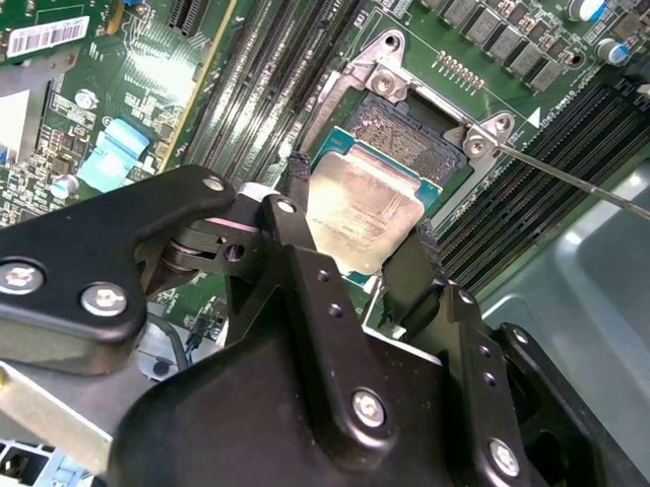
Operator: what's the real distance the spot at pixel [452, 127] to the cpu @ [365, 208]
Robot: About 2.1 inches, straight-line.
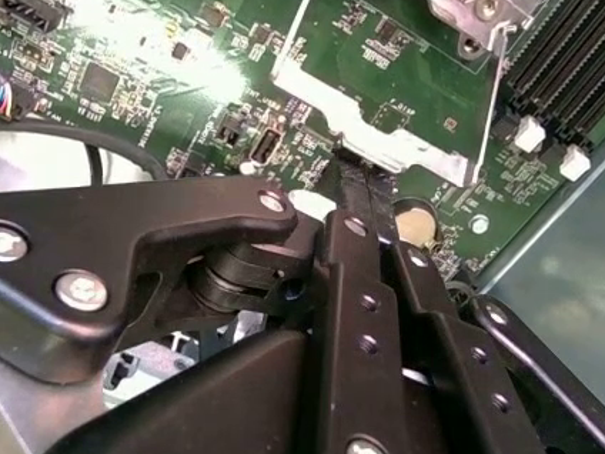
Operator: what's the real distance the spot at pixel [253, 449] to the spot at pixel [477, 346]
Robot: About 1.9 inches, straight-line.
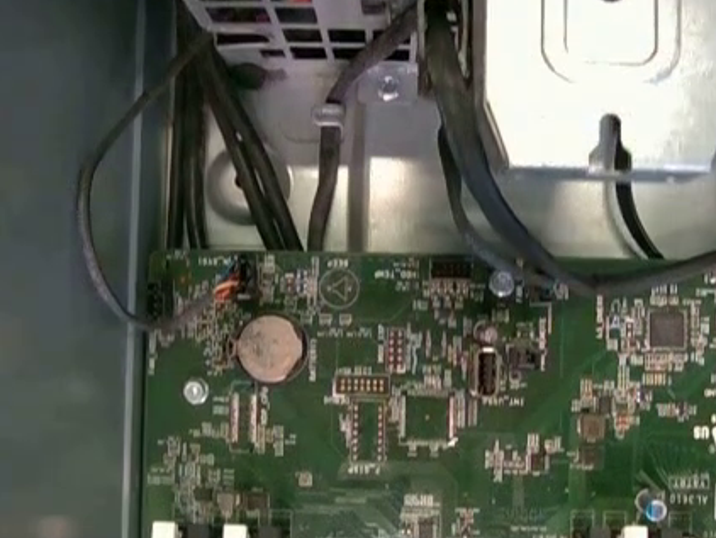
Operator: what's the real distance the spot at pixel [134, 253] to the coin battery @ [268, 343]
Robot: About 1.9 inches, straight-line.
